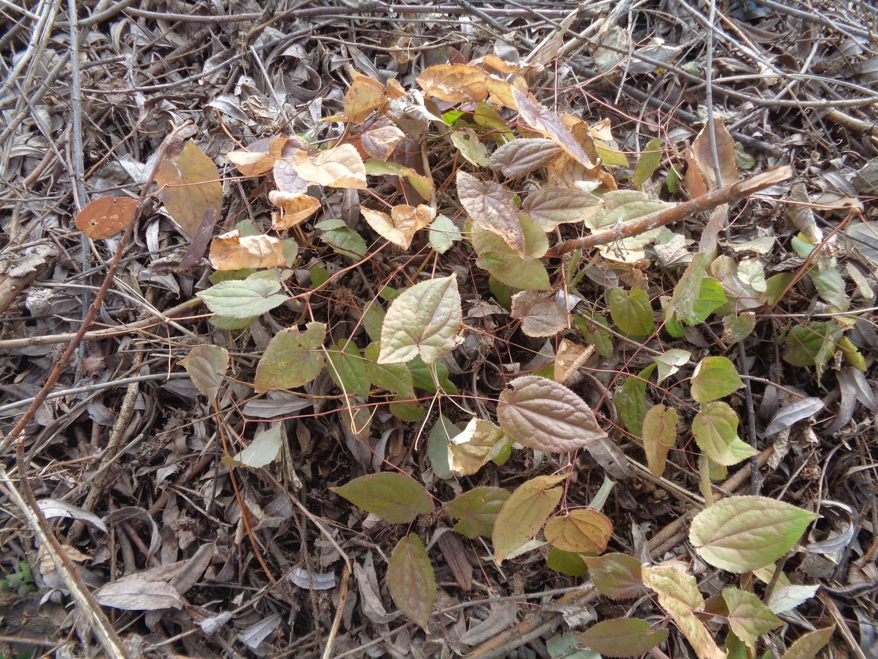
- The tan withered leaf @ (190, 187): how wide (m)? Roughly is fine. Tell me briefly.
- About 0.04 m.
- Quick check: width of the reddish leaf @ (412, 580) (m)? Roughly is fine. Tell me briefly.
- That'd be about 0.03 m.
- Would the green leaf @ (747, 531) make it through a 0.02 m-wide passage? (yes/no)
- No.
- Can I get the width of the curled dry leaf @ (546, 415) (m)? Roughly is fine. Tell me briefly.
- roughly 0.04 m
- Could you tell me how long the curled dry leaf @ (546, 415) is in the real world (m)? Roughly is fine. Tell me briefly.
- Roughly 0.06 m.
- Determine the length of the dried stick @ (680, 211). Measure in m. Roughly is fine. Tell me briefly.
- Roughly 0.14 m at its longest.
- Okay, and how long is the green leaf @ (747, 531) (m)? Roughly is fine. Tell me briefly.
- Maybe 0.07 m.
